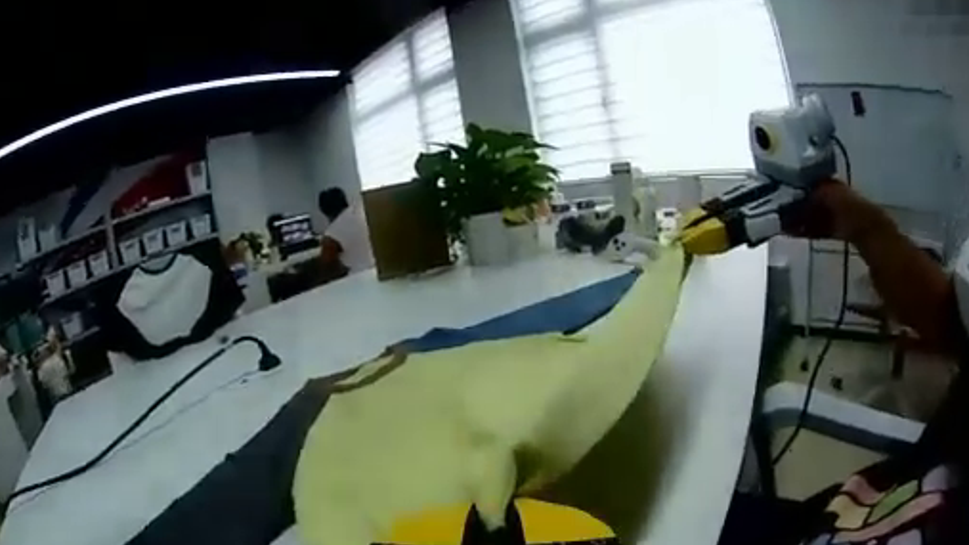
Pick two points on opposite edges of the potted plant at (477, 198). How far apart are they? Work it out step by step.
True span ≈ 29.2 cm
Edge pixels: (444, 220), (539, 160)
Span in the image = √((539 - 444)² + (220 - 160)²) = 112 px
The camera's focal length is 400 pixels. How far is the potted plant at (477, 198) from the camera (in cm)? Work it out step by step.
Distance from the camera = focal length × true span / span in the image = 400 × 29.2 / 112 = 104.3 cm
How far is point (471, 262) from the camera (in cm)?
106.9
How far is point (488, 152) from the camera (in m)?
0.950
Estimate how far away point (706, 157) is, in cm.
197.5
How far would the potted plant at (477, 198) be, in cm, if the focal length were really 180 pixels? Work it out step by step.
Distance from the camera = focal length × true span / span in the image = 180 × 29.2 / 112 = 46.9 cm
